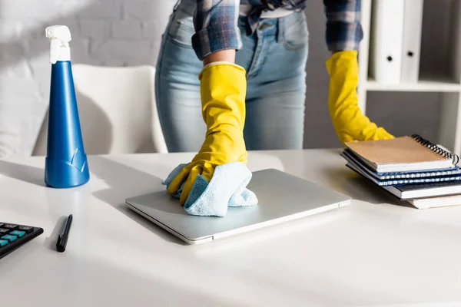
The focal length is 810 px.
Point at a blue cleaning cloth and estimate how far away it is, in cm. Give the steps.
Position in the image: (217, 190)
Edge pixels: (173, 196), (247, 184)
Apparent size = sqrt((247 - 173)**2 + (196 - 184)**2) = 75 px
True size ~ 11.9 cm
Distance = focal length * true size / apparent size = 810 * 11.9 / 75 = 128.5 cm
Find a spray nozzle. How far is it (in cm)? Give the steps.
Position in the image: (59, 43)
Edge pixels: (57, 25), (61, 60)
Apparent size = sqrt((61 - 57)**2 + (60 - 25)**2) = 35 px
True size ~ 5.9 cm
Distance = focal length * true size / apparent size = 810 * 5.9 / 35 = 136.5 cm
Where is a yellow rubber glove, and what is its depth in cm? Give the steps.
Position in the image: (218, 123)
Edge pixels: (183, 203), (233, 64)
Apparent size = sqrt((233 - 183)**2 + (203 - 64)**2) = 148 px
True size ~ 26.4 cm
Distance = focal length * true size / apparent size = 810 * 26.4 / 148 = 144.5 cm
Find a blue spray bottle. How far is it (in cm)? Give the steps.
Position in the image: (63, 119)
Edge pixels: (58, 25), (67, 186)
Apparent size = sqrt((67 - 58)**2 + (186 - 25)**2) = 161 px
True size ~ 27.9 cm
Distance = focal length * true size / apparent size = 810 * 27.9 / 161 = 140.4 cm
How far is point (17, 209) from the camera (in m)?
1.317
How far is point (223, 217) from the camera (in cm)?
125.9
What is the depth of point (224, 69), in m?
1.449
